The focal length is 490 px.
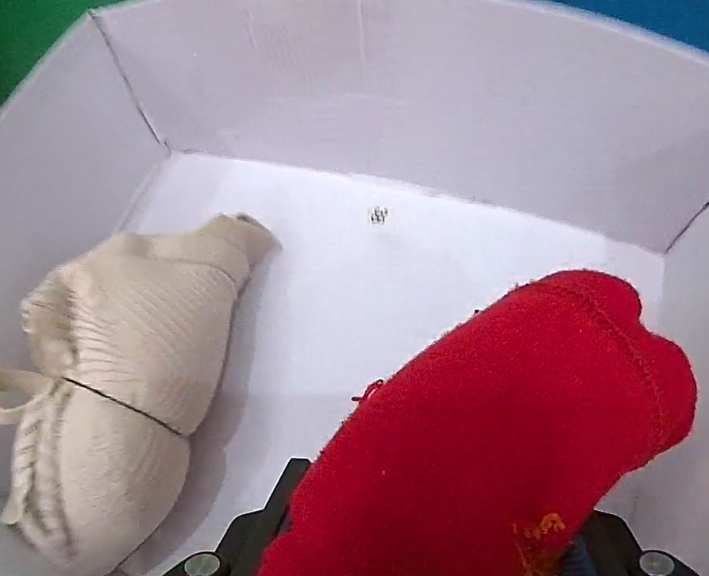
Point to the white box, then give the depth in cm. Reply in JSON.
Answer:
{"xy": [429, 68], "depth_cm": 18.5}

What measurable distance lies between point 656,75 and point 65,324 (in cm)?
23.9

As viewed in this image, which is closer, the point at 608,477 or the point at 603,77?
the point at 608,477

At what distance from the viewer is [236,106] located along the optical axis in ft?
0.773

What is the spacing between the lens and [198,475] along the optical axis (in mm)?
191

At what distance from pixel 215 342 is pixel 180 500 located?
0.232ft

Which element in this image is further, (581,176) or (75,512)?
(581,176)

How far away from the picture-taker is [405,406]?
77mm

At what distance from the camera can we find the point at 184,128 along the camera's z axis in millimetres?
260

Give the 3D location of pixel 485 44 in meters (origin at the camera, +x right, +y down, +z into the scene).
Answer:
(0.047, -0.095, 0.165)

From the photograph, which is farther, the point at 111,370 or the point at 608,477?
the point at 111,370

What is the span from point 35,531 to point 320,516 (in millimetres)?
140

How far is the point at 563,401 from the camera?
76mm

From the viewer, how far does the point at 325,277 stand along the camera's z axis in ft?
0.749

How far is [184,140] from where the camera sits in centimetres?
27.0

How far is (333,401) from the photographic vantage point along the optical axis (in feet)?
0.656

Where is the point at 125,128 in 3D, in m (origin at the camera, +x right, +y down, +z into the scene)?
(-0.130, -0.091, 0.243)

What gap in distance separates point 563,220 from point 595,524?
0.177 meters
